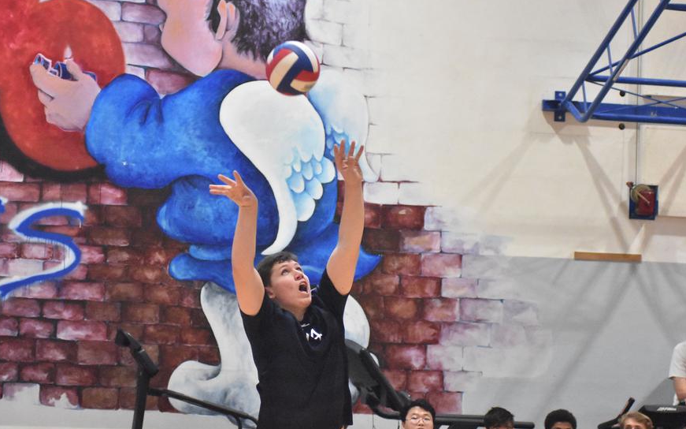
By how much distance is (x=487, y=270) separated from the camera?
44.8ft

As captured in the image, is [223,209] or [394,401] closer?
[394,401]

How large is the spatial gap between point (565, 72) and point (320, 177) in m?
2.31

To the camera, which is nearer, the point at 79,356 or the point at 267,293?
the point at 267,293

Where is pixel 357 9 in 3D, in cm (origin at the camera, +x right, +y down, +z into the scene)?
(12, -168, 1376)

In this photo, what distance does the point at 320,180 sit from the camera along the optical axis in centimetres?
1352

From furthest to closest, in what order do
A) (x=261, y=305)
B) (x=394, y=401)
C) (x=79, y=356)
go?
(x=79, y=356) > (x=394, y=401) > (x=261, y=305)

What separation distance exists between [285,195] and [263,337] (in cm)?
683

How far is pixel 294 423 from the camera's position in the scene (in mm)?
6468

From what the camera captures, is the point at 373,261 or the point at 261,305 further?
the point at 373,261

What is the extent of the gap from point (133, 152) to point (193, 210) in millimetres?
660

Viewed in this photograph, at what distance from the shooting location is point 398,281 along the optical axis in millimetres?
13531

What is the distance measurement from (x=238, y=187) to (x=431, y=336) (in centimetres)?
718

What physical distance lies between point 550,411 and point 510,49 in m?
3.01

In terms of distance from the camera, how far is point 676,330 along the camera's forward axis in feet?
45.6

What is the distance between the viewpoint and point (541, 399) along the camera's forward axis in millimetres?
13579

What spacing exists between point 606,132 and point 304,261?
2.85 m

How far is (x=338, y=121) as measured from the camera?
1362 cm

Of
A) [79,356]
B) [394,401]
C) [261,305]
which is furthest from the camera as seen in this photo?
[79,356]

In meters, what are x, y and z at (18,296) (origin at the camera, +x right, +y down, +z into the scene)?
(-2.52, 0.64, 13.03)

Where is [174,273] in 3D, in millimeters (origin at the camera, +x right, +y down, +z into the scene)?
(-1326, 461, 13178)

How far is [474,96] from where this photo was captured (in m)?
13.9

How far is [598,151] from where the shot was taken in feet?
46.3
